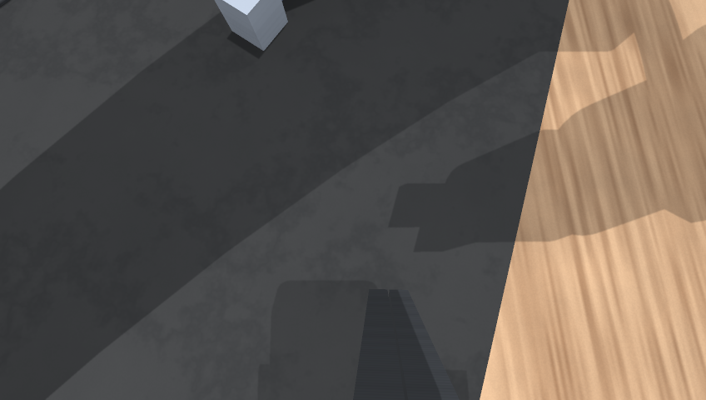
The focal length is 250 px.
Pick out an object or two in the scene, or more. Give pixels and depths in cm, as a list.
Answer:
- cube (254,19): 12.6 cm

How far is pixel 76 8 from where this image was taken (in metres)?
0.149

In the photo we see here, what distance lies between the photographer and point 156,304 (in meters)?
0.122

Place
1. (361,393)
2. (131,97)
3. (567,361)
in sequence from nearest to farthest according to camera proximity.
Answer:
(361,393) → (567,361) → (131,97)

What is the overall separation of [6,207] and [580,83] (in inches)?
12.35

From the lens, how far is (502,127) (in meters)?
0.137

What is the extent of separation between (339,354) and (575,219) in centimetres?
13.6

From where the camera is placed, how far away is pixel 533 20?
0.483 feet

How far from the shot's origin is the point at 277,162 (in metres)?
0.133

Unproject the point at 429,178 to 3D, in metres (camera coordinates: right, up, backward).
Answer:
(0.040, 0.011, -0.132)

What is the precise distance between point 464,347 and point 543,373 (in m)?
0.038

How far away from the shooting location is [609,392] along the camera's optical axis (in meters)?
0.116

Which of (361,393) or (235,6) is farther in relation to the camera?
(235,6)

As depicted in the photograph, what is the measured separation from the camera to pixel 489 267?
0.409 ft

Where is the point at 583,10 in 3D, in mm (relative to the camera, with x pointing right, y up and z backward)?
(136, 112, -149)

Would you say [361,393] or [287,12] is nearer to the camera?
[361,393]

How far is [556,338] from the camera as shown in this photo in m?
0.120

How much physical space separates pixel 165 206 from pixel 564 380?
21.1 cm
